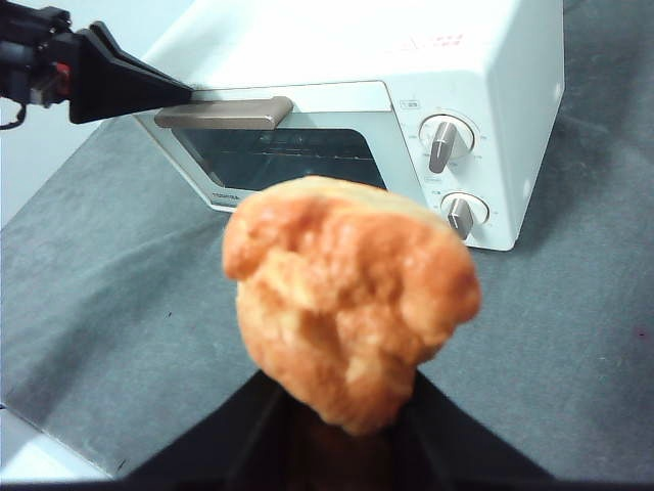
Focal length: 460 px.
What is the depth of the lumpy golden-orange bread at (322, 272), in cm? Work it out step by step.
Real size ≈ 4.6 cm
Endpoints: (239, 206), (430, 358)
Apparent size = sqrt((430 - 239)^2 + (358 - 206)^2) = 244 px
Depth = focal length * real size / apparent size = 460 * 4.6 / 244 = 8.7 cm
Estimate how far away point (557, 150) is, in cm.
46.4
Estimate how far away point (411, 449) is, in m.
0.083
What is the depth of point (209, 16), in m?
0.470
